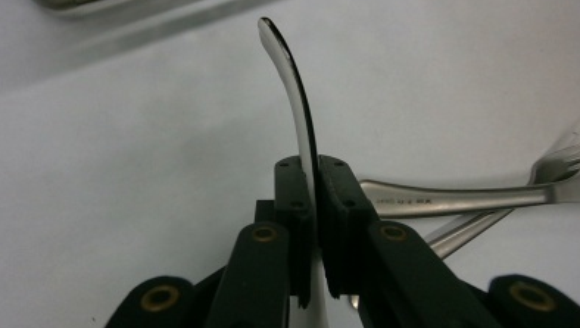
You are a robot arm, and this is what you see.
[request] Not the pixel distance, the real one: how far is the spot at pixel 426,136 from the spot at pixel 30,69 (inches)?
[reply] about 7.2 in
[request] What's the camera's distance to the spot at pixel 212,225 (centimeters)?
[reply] about 13.5 cm
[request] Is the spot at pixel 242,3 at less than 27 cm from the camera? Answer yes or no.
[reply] yes
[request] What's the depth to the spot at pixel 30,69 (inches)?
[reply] about 4.8 in
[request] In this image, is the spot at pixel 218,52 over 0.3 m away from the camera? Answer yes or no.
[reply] no
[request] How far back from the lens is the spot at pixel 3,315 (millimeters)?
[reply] about 111 mm
